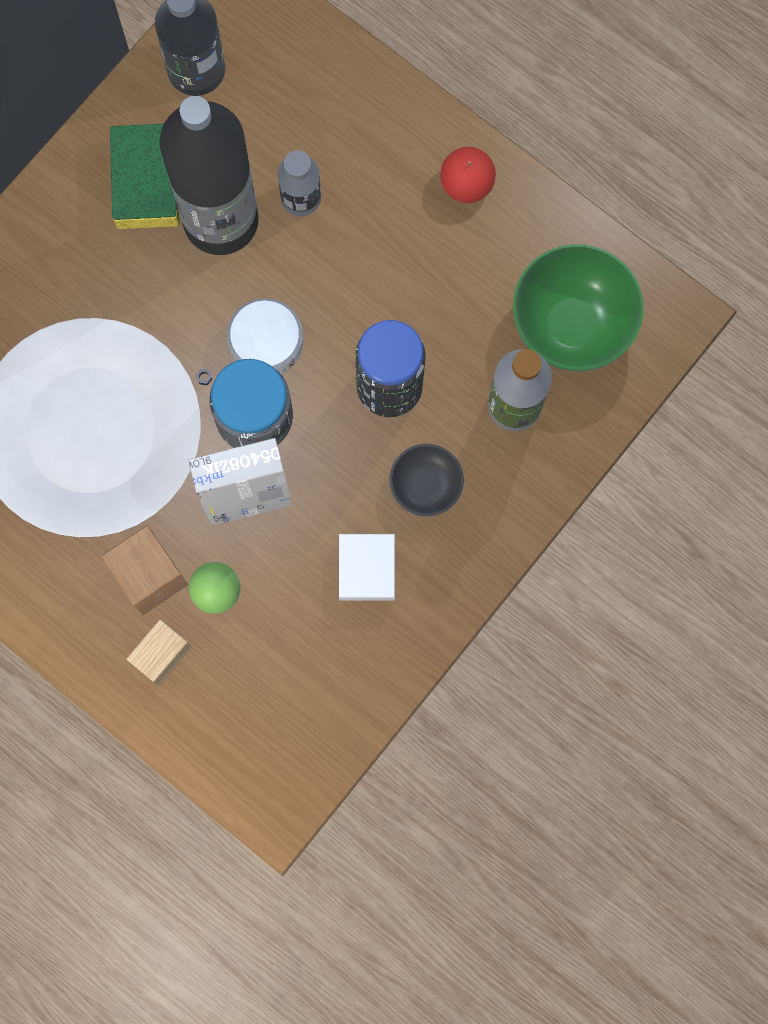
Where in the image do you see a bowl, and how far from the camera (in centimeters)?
(578,307), 210.8 centimeters

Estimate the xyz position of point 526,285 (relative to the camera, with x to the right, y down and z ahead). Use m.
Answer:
(0.161, -0.256, 2.077)

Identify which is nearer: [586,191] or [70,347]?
[70,347]

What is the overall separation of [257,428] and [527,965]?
117.3cm

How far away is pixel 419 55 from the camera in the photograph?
10.070 ft

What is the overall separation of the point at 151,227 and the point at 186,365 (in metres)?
0.170

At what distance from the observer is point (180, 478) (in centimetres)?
205.1

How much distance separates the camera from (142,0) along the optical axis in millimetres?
3086

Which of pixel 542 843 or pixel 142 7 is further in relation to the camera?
pixel 142 7

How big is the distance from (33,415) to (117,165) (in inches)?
11.88

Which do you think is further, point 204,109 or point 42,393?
point 42,393

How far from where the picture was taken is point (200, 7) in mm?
2023

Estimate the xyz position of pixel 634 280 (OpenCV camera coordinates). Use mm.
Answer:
(279, -258, 2052)

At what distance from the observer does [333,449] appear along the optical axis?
207.9cm

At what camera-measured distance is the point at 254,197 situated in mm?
2059

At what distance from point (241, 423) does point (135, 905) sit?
43.19 inches

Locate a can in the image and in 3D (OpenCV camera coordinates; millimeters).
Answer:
(266, 333), at (-132, -201, 2068)

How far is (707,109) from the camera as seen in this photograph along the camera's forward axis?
3054 mm

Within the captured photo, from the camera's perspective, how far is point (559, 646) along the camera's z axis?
2.881 metres
